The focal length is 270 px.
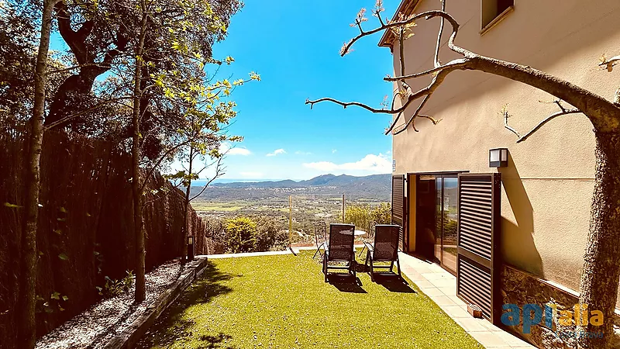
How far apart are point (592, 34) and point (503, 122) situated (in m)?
1.52

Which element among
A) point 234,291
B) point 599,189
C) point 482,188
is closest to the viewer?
point 599,189

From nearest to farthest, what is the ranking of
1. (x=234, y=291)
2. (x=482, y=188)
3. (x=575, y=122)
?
(x=575, y=122) < (x=482, y=188) < (x=234, y=291)

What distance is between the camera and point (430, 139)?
23.4 feet

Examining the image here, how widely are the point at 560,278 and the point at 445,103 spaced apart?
4.23 metres

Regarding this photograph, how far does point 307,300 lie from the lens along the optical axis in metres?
5.08

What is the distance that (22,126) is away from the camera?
3.15 metres

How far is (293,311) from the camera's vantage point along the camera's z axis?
4.63m

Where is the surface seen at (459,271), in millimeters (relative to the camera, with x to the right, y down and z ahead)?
(2845, 1855, 5207)

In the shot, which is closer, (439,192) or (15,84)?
(15,84)

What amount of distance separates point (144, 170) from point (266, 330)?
183 inches

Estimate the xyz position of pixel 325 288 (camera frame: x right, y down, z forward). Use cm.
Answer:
(33, 238, 572)

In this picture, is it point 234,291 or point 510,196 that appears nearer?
point 510,196

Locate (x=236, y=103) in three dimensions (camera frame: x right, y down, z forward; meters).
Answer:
(-1.47, -1.42, 5.48)

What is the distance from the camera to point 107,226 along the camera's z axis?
490cm

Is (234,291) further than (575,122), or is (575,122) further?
(234,291)

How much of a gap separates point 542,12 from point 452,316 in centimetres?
469

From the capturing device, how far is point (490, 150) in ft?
15.0

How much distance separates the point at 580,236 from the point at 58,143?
6.74 m

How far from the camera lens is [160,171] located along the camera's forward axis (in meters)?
7.01

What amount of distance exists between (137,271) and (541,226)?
616 cm

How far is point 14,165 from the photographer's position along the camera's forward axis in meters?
3.08

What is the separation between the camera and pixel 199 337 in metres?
3.85
